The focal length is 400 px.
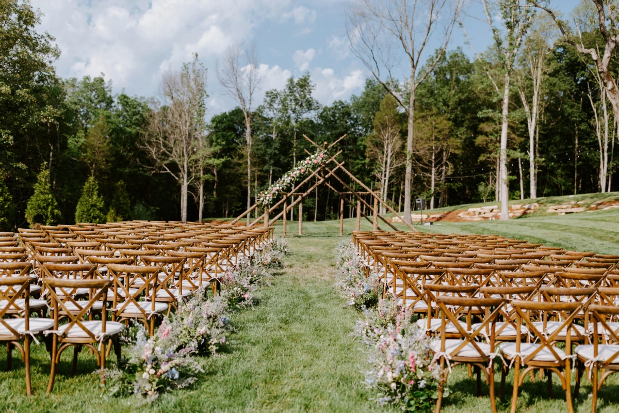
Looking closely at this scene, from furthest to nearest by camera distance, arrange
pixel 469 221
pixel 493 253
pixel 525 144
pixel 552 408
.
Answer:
pixel 525 144, pixel 469 221, pixel 493 253, pixel 552 408

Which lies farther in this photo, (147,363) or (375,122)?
(375,122)

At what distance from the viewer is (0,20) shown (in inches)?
923

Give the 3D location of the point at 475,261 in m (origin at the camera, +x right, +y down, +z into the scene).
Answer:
(2.77, 0.92, 6.66)

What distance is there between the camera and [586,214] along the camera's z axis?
2236cm

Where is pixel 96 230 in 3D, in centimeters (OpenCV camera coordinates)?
(-595, 67, 1117)

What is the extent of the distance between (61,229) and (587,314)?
1255 cm

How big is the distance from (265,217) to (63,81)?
30505 millimetres

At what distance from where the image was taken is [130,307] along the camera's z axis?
205 inches

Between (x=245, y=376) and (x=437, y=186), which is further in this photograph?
(x=437, y=186)

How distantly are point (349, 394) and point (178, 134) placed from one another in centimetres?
3247

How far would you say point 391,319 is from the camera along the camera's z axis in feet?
18.4

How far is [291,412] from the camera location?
3.74 metres

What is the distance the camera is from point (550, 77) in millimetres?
39000

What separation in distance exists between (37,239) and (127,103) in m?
42.0

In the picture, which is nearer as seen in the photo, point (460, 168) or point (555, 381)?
point (555, 381)

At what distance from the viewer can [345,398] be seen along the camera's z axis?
13.3 feet

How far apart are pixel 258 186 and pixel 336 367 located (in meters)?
43.4

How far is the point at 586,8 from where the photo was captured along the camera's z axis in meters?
31.7

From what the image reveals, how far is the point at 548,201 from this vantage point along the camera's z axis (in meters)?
28.2

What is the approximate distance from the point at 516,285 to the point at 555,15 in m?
15.2

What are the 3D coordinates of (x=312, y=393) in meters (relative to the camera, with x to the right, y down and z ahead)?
(0.03, 1.94, 4.14)

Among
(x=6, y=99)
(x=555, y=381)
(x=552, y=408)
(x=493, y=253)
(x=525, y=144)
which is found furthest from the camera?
(x=525, y=144)
